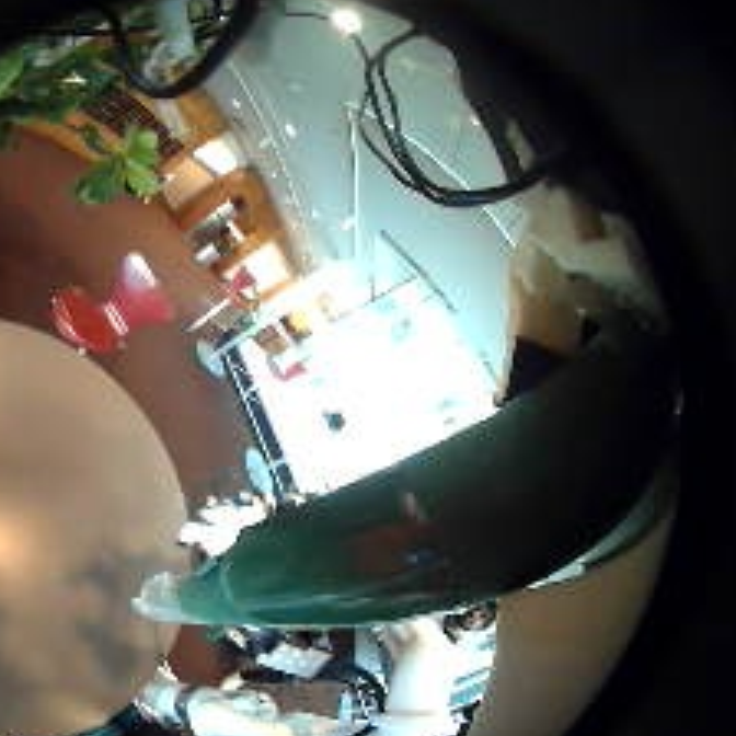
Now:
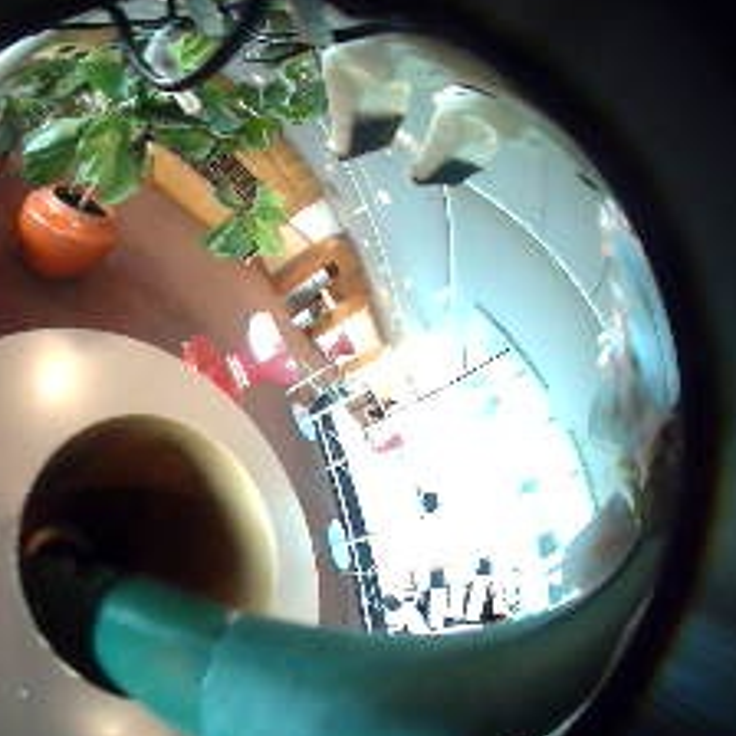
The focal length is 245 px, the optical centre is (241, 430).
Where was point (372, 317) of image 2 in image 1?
[283, 247]
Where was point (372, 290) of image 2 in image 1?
[282, 221]
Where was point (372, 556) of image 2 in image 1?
[293, 476]
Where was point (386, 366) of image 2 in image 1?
[295, 295]
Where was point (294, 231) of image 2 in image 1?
[197, 165]
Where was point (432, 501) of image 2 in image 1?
[337, 420]
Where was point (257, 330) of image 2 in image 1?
[131, 274]
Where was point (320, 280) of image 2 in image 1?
[225, 214]
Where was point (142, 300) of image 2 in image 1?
[21, 262]
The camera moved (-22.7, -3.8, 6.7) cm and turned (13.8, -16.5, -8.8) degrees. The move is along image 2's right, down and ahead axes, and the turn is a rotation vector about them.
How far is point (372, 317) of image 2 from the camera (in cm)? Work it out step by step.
Same point in image 1: (283, 247)
Lens distortion: too large to triangulate
Estimated depth ≈ 535.9 cm
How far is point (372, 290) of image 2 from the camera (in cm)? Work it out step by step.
Same point in image 1: (282, 221)
Lens distortion: too large to triangulate
Estimated depth ≈ 508.6 cm
